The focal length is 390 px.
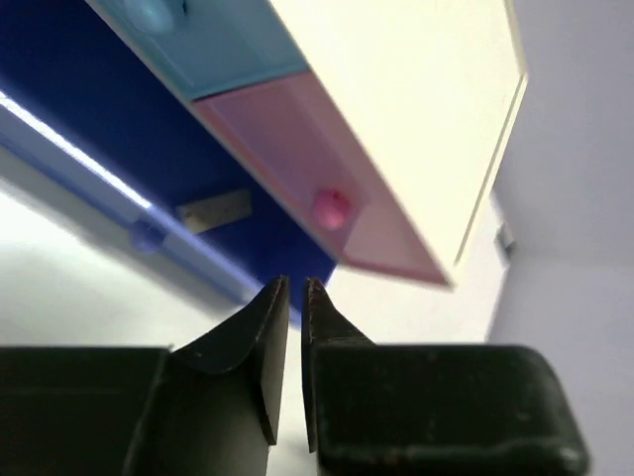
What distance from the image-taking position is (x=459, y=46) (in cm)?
19.6

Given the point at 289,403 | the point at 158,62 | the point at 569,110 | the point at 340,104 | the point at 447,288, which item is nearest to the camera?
the point at 340,104

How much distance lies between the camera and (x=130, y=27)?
0.473ft

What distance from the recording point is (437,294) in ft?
1.920

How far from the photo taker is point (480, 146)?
23.0 cm

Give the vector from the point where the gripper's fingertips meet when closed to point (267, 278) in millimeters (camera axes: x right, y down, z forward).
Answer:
(-28, 12, 161)

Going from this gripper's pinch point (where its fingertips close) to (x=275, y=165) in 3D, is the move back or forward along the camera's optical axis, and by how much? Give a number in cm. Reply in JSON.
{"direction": "forward", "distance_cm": 4.1}

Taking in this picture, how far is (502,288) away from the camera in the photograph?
828 mm

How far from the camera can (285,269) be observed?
30.1cm

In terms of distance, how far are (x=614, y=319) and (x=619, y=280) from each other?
0.281 ft

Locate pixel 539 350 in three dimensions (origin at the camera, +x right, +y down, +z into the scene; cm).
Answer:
(45.4, 21.4, 76.0)

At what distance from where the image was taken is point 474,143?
222 millimetres

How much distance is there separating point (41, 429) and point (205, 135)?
0.263 metres

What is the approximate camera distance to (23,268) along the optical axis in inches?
8.02

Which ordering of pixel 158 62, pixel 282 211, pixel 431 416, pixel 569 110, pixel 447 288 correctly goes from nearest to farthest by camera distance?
pixel 431 416, pixel 158 62, pixel 447 288, pixel 282 211, pixel 569 110

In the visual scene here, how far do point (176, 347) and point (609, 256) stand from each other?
2.772ft

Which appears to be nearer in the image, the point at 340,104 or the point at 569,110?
the point at 340,104

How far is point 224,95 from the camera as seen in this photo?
159 mm

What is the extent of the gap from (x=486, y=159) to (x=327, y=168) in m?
0.123

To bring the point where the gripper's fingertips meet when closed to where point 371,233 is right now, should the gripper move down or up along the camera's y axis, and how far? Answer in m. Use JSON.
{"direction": "up", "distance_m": 0.021}

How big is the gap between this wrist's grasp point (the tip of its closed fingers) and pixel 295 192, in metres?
0.072

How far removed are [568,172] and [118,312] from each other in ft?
2.253

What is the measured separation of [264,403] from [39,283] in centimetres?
18.0

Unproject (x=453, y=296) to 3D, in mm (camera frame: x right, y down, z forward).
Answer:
(233, 88, 629)

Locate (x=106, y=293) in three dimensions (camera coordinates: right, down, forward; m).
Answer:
(-0.124, 0.031, 0.236)

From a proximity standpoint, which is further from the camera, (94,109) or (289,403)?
(289,403)

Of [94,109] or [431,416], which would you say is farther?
[94,109]
